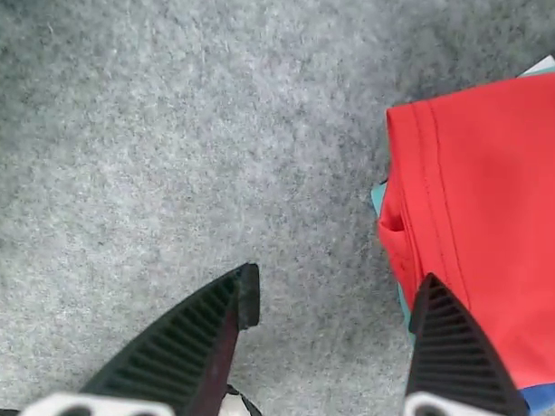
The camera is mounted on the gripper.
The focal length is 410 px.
> Now find how far the red shirt at (482, 220) is from the spot at (119, 146). [centimetres] Reply in plain English.
The distance is about 17.8 cm.
> How far do you reckon the spot at (165, 176) is from the spot at (484, 203)? [centimetres] Reply in plain English.
Around 15.6 cm, point to point.
> distance camera the red shirt at (482, 220)
[centimetres] Reply in plain English.
Maybe 16.6 cm.
> Need depth of the spot at (119, 146) from the camera. [centimetres] Reply in plain English.
I'd estimate 21.6 cm.
> The spot at (484, 203) or the spot at (165, 176): which one is nearer the camera? Reply in plain English.
The closer one is the spot at (484, 203).
> Determine whether the spot at (196, 329) or the spot at (73, 404) is closer to the camera. Reply in plain English.
The spot at (73, 404) is closer.
> Need depth of the spot at (156, 392) from the camera. [centimetres] Reply in plain English.
Its depth is about 8.1 cm.
